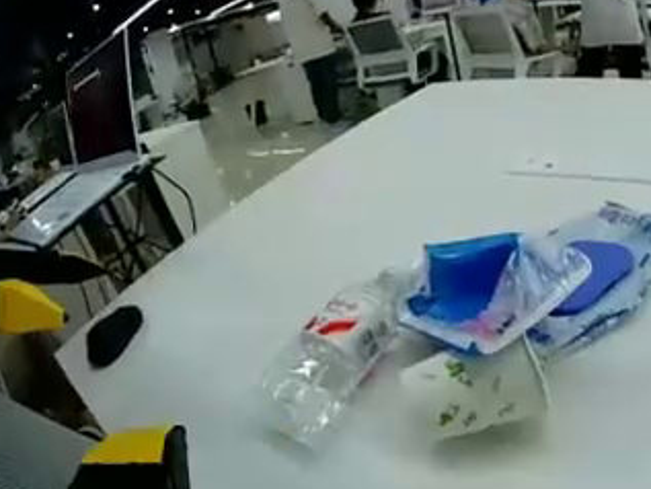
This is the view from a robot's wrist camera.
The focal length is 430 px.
Operator: Does pixel <231, 374> lie beyond 0.2 m of the camera? Return a boolean.
Robot: true
Operator: camera to pixel <282, 364> longer than camera to pixel <298, 118>? Return a boolean.
Robot: false
Operator: With pixel <586, 33> as zero, what's the depth of pixel <181, 70>? Use metres. Just the number.
Robot: 3.251
Operator: camera to pixel <551, 448> distance pls
Use metres. Just the number.
Robot: 0.222
Operator: How far away from the viewer does pixel <465, 331> sit? Use metres. Just the number.
Robot: 0.247
